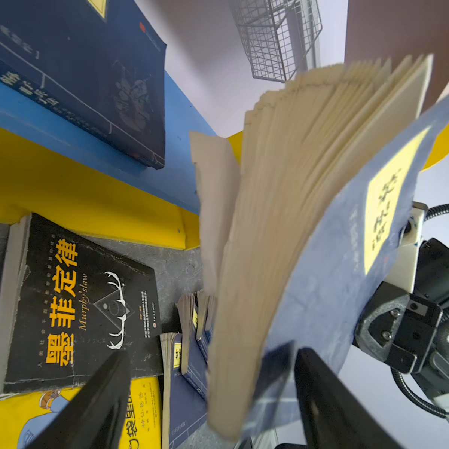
Prompt: Starting your eye at the yellow label at pixel (384, 186) in the image and moving it to the yellow cartoon-cover book at pixel (3, 424), does your gaze move right or left?
A) left
B) right
Response: A

Prompt: If you scanned the image starting at its right edge, which would you reach last, the yellow label at pixel (384, 186) or the yellow cartoon-cover book at pixel (3, 424)?
A) the yellow cartoon-cover book
B) the yellow label
Response: A

Prompt: Is the sign of range_to(the yellow label at pixel (384, 186)) minus range_to(the yellow cartoon-cover book at pixel (3, 424)) positive or negative?
A) negative
B) positive
Response: A

Prompt: Moving the yellow cartoon-cover book at pixel (3, 424) and the yellow label at pixel (384, 186) only sideways so that one eclipses the other as seen from the camera, which does the eclipsing, the yellow label at pixel (384, 186) or the yellow cartoon-cover book at pixel (3, 424)?
A) the yellow label
B) the yellow cartoon-cover book
Response: A

